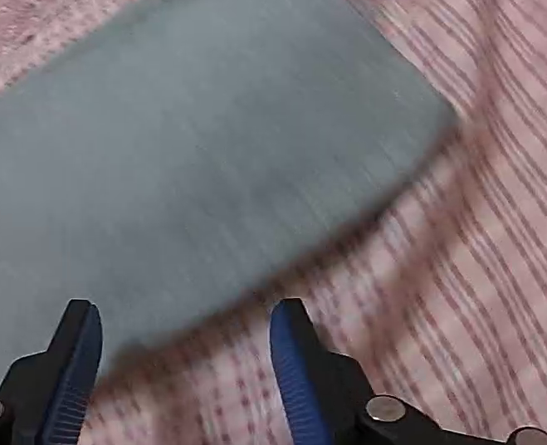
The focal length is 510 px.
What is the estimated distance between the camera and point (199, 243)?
0.453ft

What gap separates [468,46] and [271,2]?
2.68 inches

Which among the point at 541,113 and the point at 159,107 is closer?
the point at 541,113

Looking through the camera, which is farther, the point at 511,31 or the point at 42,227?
the point at 42,227

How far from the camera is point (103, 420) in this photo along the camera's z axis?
12.8 cm

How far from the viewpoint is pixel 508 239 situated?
11.0 centimetres

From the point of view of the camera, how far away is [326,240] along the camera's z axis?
0.405 feet

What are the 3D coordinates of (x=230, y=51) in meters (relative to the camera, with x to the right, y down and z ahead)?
(-0.013, -0.055, 0.159)

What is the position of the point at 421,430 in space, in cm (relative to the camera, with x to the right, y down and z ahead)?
(2.4, 3.3, 7.4)

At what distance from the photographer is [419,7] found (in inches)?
5.47

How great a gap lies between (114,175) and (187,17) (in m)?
0.066

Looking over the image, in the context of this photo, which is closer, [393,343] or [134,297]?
[393,343]

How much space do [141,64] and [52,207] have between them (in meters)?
0.062

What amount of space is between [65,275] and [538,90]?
0.150 metres

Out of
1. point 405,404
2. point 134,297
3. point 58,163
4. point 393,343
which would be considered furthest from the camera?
point 58,163

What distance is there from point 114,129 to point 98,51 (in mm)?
49

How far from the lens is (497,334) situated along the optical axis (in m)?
0.103

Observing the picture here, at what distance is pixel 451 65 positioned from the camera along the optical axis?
0.127 metres

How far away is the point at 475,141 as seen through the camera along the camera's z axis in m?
0.120

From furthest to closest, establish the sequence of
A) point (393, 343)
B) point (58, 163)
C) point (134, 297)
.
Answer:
1. point (58, 163)
2. point (134, 297)
3. point (393, 343)

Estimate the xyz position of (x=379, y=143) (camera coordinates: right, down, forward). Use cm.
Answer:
(2.7, -2.0, 12.7)

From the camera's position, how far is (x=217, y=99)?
153 mm

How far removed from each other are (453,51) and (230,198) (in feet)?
0.243
